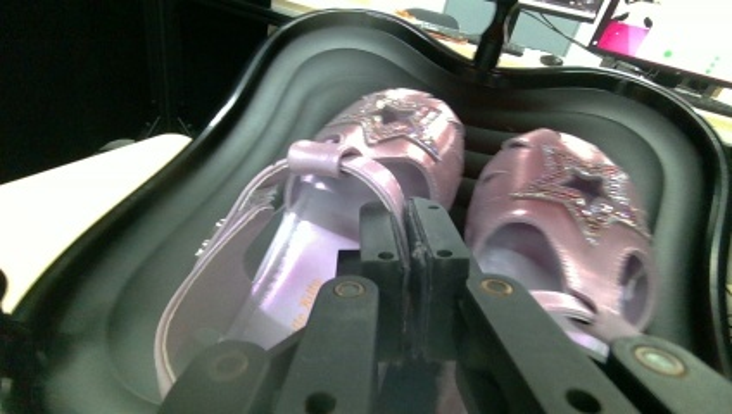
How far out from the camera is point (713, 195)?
0.594 feet

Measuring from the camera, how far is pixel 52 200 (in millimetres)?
363

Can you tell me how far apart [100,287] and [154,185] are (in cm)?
5.2

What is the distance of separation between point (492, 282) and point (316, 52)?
0.721 feet

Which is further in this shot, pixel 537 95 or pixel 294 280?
pixel 537 95

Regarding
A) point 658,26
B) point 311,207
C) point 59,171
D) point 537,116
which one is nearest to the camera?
point 311,207

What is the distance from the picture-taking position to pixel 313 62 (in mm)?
245

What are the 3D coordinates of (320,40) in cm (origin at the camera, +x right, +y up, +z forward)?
(-3.1, 11.4, 25.6)

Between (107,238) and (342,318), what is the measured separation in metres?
0.157

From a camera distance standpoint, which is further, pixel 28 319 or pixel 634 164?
pixel 634 164

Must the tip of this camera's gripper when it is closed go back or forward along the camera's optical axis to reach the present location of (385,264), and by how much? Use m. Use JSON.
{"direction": "back", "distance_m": 0.031}

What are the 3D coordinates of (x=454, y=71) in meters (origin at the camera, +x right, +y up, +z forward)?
(0.057, 0.086, 0.239)

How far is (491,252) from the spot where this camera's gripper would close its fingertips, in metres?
0.052

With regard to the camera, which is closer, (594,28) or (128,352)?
(128,352)

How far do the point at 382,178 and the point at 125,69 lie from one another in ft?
4.541

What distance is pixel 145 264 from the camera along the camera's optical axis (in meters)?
0.169

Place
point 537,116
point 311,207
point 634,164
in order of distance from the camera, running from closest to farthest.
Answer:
1. point 311,207
2. point 634,164
3. point 537,116

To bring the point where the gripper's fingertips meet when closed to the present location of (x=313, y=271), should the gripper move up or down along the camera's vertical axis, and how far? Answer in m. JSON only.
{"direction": "down", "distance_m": 0.018}

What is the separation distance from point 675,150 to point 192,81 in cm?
133.0

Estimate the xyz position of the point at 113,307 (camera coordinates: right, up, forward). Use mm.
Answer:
(-106, -43, 156)

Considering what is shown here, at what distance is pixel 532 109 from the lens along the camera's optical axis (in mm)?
229

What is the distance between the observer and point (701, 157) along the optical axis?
0.638 ft

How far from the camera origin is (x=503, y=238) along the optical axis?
14.2 centimetres

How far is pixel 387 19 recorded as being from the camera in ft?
0.826

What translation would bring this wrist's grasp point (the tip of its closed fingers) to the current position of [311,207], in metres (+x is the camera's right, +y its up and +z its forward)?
(-0.032, 0.006, 0.047)

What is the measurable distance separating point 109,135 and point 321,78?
1316 mm

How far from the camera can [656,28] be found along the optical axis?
129.3 centimetres
